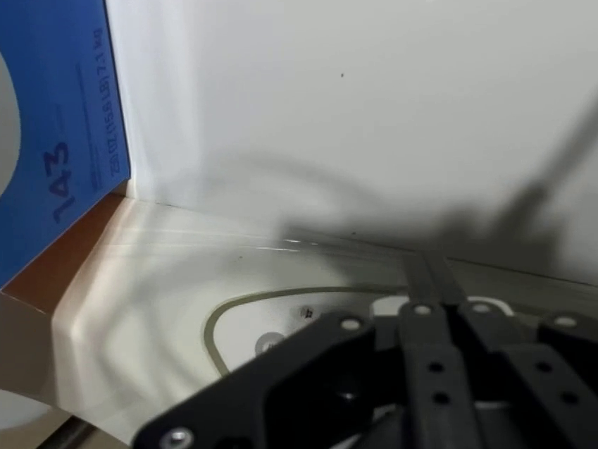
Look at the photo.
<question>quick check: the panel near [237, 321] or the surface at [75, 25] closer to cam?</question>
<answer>Weighing the panel near [237, 321] against the surface at [75, 25] for camera distance, the nearer is the surface at [75, 25].</answer>
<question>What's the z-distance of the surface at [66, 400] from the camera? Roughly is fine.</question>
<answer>The depth at the surface at [66, 400] is 341 mm.</answer>
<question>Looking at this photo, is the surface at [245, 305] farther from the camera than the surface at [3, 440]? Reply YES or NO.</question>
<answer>NO</answer>
